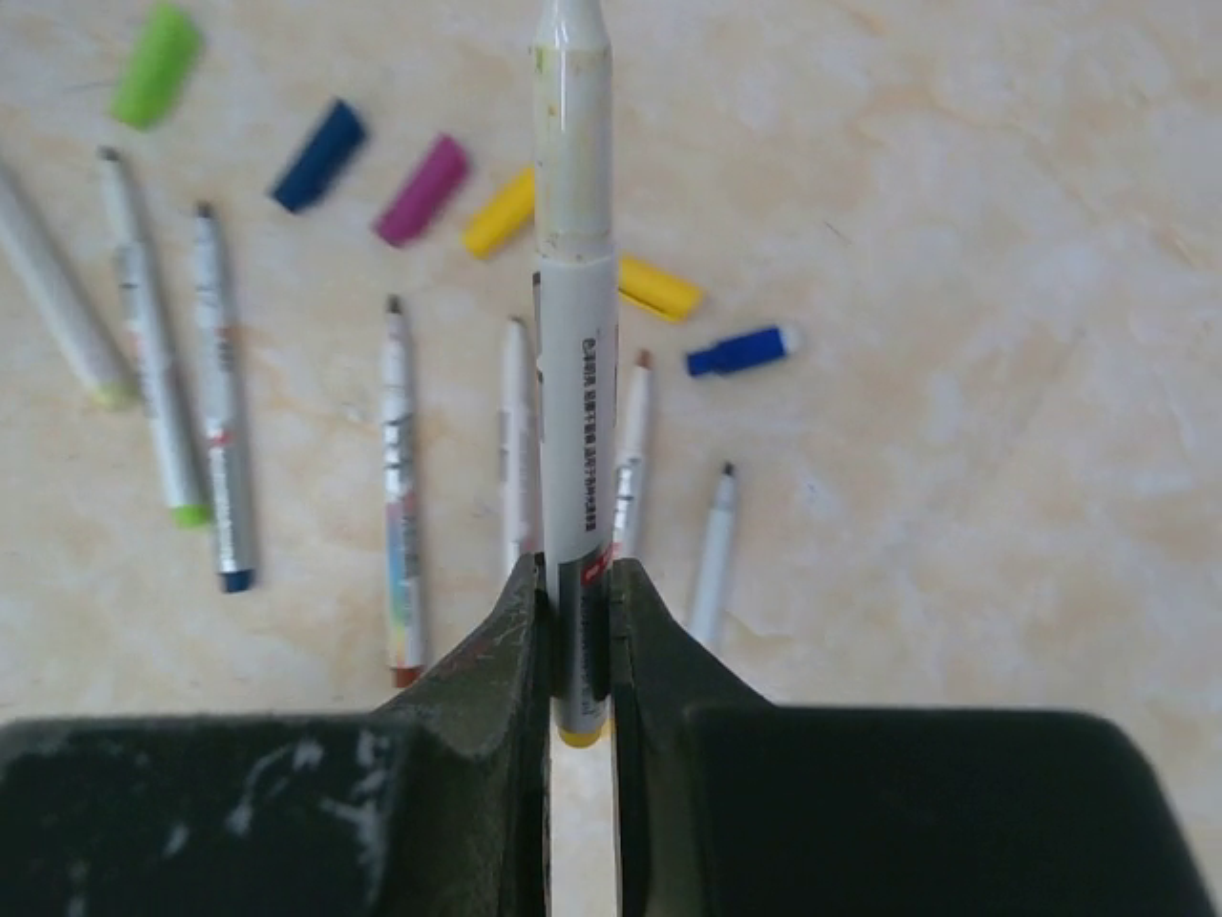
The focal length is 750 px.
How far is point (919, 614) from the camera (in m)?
0.271
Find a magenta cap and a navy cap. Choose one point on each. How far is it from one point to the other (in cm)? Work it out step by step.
Magenta cap: pixel (421, 191), depth ≈ 25.5 cm
Navy cap: pixel (317, 157), depth ≈ 25.3 cm
Gap in the image plane ≈ 3.7 cm
Depth gap = 25.5 - 25.3 = 0.2 cm
Distance = sqrt(gap in the image plane^2 + depth gap^2) = sqrt(3.7^2 + 0.2^2) = 3.7 cm
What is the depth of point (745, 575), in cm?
26.9
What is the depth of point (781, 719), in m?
0.034
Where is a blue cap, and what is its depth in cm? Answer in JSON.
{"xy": [737, 354], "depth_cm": 25.6}
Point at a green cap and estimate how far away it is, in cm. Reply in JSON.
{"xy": [157, 67], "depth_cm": 25.2}
